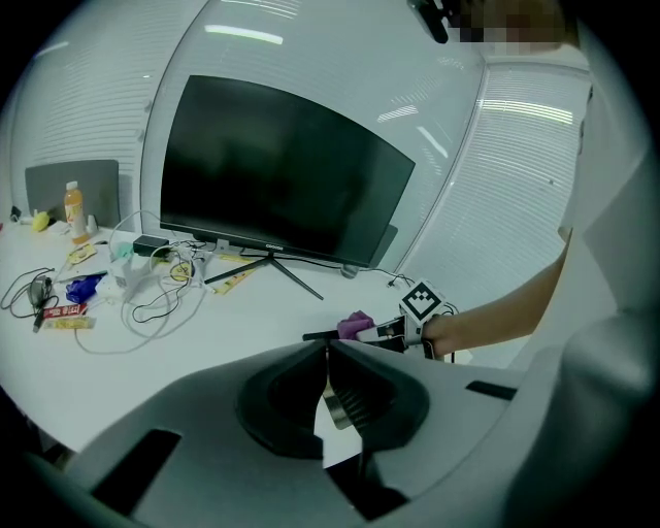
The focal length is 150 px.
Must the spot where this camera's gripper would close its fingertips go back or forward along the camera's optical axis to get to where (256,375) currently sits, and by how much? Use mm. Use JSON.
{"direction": "back", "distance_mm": 56}

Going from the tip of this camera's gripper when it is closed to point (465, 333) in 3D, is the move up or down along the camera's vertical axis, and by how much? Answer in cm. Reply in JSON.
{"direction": "down", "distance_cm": 6.3}

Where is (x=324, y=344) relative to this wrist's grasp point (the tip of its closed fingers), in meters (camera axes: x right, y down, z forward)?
(-0.010, 0.002, -0.011)

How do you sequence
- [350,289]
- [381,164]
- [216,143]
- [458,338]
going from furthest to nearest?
[350,289] → [381,164] → [216,143] → [458,338]

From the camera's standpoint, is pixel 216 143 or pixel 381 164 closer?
pixel 216 143

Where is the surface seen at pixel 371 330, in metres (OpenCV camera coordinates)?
(0.090, 0.135, 0.294)

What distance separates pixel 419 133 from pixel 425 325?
2.477 feet

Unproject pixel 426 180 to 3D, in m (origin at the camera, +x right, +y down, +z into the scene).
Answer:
(0.493, -0.412, 0.644)

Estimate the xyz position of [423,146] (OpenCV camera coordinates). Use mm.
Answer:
(433, -528, 538)

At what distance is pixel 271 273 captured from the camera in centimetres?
47.6

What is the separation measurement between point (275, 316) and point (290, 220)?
235mm

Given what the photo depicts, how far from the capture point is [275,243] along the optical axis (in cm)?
39.1

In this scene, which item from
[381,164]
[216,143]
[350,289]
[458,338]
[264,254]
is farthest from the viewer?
[350,289]

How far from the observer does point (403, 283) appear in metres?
0.83

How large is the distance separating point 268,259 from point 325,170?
1.034 ft

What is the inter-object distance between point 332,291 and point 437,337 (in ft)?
1.13

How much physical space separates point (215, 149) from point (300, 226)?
267mm

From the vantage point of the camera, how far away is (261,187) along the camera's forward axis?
313 millimetres

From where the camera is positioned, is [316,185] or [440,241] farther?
[440,241]

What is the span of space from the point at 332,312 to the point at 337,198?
0.31 metres

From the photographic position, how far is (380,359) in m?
0.07

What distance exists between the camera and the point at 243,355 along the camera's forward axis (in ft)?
0.79

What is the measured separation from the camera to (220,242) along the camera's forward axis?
46.0cm

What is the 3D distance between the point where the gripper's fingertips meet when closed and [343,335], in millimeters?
252

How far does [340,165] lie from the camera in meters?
0.33

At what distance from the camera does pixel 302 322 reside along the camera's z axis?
365 millimetres

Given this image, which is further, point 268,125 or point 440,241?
point 440,241
